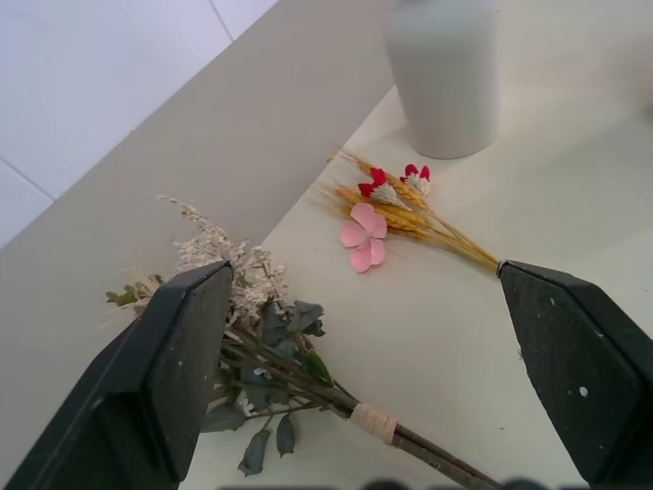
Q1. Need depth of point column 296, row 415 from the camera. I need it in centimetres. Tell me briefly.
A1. Point column 296, row 415 sits 26 cm from the camera.

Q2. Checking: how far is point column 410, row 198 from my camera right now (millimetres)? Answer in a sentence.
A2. The estimated depth of point column 410, row 198 from the camera is 300 mm.

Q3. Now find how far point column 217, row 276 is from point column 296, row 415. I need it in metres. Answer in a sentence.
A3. The actual distance between point column 296, row 415 and point column 217, row 276 is close to 0.20 m.

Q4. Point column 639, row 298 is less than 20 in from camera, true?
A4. yes

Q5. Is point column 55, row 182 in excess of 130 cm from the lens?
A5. no

